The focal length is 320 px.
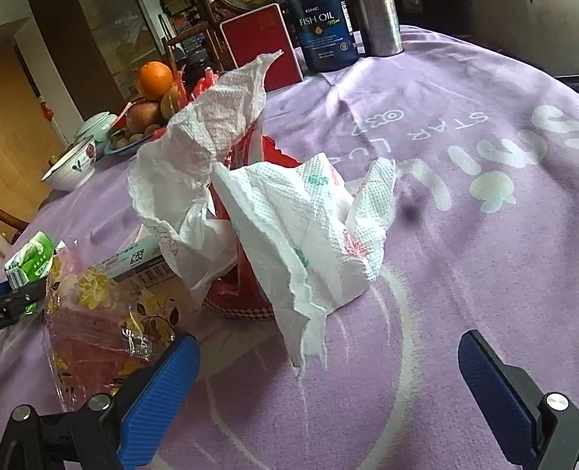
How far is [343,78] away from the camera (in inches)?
16.11

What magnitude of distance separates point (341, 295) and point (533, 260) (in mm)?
104

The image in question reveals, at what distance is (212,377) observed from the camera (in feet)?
0.509

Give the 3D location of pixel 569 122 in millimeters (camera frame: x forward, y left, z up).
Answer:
(186, -236, 102)

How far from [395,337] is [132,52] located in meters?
3.179

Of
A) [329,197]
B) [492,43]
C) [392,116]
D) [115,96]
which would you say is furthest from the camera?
[115,96]

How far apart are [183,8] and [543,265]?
5.575 meters

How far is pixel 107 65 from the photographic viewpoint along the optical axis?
6.112 feet

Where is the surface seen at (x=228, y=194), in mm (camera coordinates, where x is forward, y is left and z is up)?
(122, 24, 15)

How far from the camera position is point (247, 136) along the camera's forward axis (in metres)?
0.174

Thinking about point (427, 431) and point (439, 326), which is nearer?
point (427, 431)

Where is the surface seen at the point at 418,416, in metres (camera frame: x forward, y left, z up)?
(0.107, -0.050, -0.073)

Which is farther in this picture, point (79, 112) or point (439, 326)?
point (79, 112)

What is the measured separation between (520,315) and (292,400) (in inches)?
4.43

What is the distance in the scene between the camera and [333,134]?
0.986 feet

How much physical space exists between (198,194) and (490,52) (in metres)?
0.438

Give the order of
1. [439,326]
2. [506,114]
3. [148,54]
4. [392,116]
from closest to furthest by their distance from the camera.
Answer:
1. [439,326]
2. [506,114]
3. [392,116]
4. [148,54]

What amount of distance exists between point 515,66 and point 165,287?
1.473 ft

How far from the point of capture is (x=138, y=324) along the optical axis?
14.5cm

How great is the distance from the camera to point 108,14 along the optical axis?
1.917 meters

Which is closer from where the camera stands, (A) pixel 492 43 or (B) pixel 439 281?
(B) pixel 439 281

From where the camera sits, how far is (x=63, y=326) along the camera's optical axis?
137 millimetres

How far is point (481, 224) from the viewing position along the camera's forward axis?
0.163 meters
